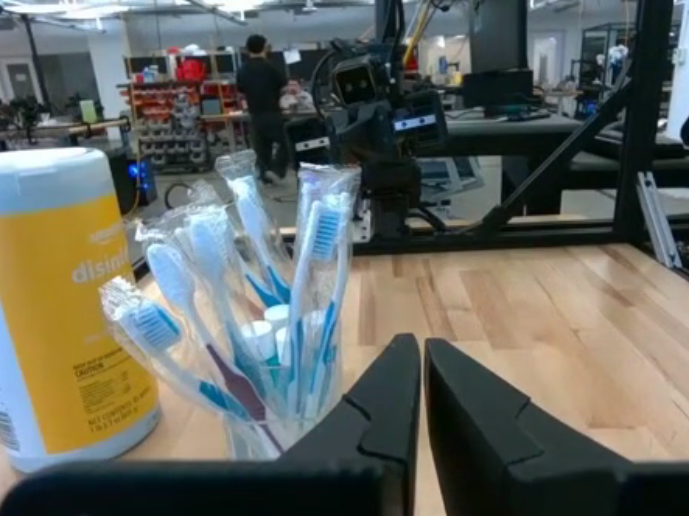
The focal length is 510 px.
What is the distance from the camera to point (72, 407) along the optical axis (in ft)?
1.011

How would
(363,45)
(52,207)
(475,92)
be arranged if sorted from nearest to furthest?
(52,207) < (363,45) < (475,92)

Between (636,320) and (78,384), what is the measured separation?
1.460 feet

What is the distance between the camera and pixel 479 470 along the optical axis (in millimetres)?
64

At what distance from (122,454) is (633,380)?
365mm

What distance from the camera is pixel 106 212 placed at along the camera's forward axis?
0.307 m

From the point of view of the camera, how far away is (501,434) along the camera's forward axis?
6.3 centimetres

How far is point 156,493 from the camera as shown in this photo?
3.6 centimetres

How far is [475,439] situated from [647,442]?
12.18 inches

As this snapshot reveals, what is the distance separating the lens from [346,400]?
0.244 feet

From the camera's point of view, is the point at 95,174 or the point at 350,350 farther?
the point at 350,350

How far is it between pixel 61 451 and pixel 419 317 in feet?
0.986

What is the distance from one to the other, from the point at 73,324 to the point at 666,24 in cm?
64.9

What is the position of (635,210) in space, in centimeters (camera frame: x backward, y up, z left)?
(-61.1, 6.0, -36.6)

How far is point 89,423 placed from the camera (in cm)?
31.5

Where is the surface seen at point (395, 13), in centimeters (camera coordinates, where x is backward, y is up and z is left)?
(-59.7, 28.9, -6.2)

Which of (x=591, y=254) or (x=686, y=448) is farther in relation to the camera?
(x=591, y=254)

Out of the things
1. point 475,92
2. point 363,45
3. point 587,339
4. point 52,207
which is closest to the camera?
point 52,207

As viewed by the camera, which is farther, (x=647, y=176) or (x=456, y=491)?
(x=647, y=176)

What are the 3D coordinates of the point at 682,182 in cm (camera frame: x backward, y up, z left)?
(-78.6, 12.3, -55.0)

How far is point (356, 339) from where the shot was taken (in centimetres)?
44.9

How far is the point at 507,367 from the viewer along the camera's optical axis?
390 millimetres

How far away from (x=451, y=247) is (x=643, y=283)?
0.222 meters
